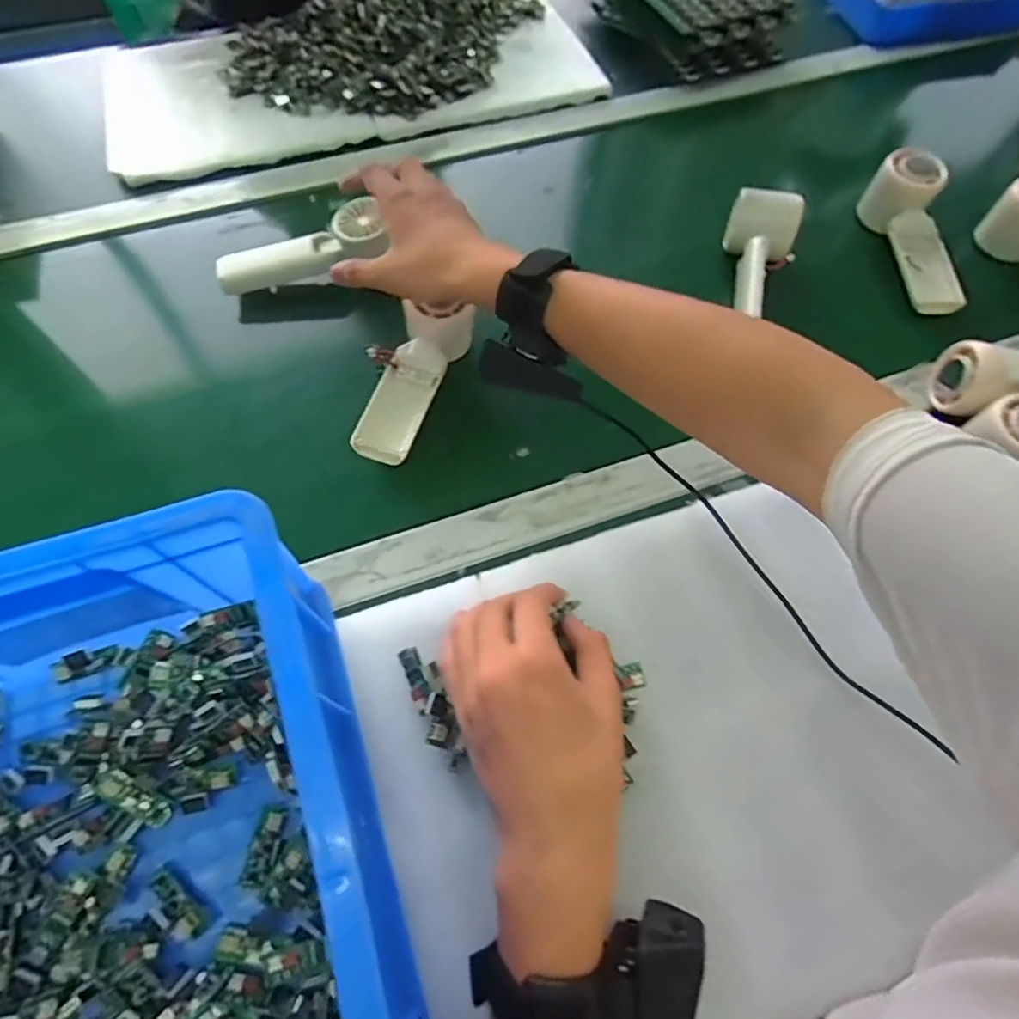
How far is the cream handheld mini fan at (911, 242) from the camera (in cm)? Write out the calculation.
Opposite edges: (904, 146), (928, 316)
Physical span ≈ 16.0 cm
Span in the image = √((928 − 904)² + (316 − 146)²) = 172 px
Focal length ≈ 580 px
Depth = focal length × physical span / span in the image = 580 × 16.0 / 172 = 54.0 cm
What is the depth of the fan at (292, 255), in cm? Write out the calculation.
Opposite edges: (223, 290), (382, 221)
Physical span ≈ 15.4 cm
Span in the image = √((382 − 223)² + (290 − 221)²) = 173 px
Depth = focal length × physical span / span in the image = 580 × 15.4 / 173 = 51.6 cm
